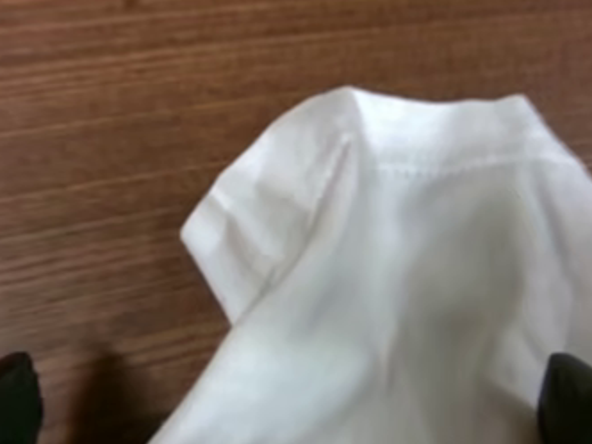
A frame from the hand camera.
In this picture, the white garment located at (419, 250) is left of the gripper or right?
My answer: right.

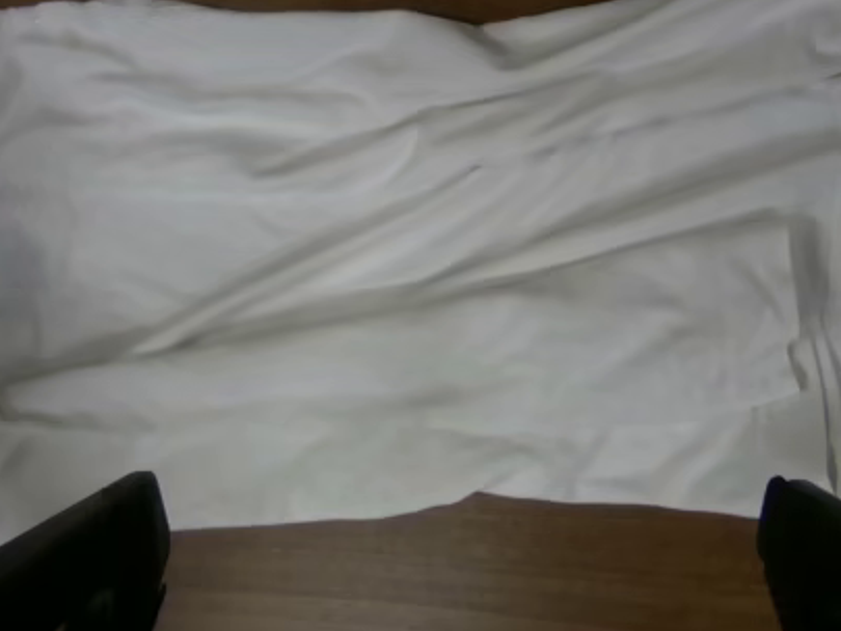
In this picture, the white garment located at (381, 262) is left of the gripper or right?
My answer: left.

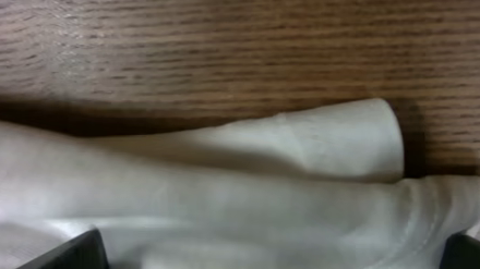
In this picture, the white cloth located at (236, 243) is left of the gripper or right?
My answer: left.

